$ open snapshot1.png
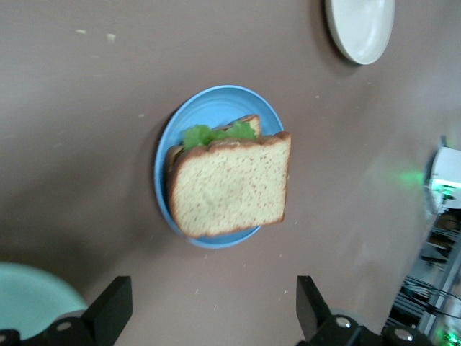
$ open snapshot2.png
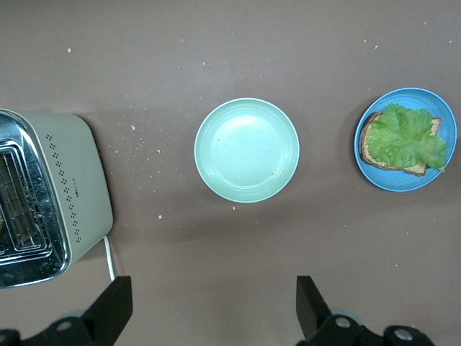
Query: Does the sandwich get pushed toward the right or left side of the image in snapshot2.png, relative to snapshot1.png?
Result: right
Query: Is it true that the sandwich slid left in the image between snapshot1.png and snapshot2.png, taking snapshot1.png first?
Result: no
